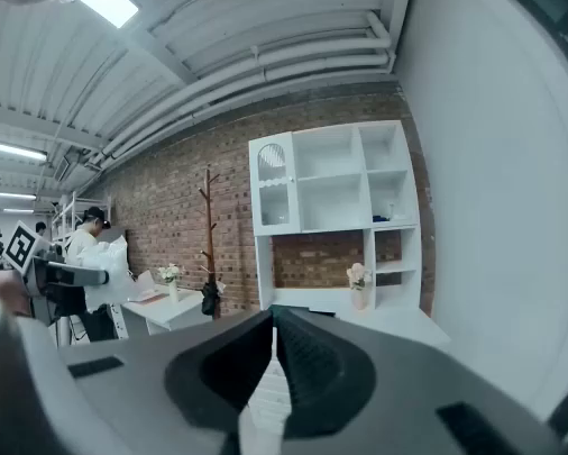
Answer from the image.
Give me the depth of the spot at pixel column 222, row 136. Measure in m.

1.49 m, roughly.

Is it more than 1.3 m from the camera to the spot at pixel column 182, row 256? True or false?

True.

I want to know how far the spot at pixel column 133, row 136 is from the camera. Measure in m.

I'd estimate 1.47 m.

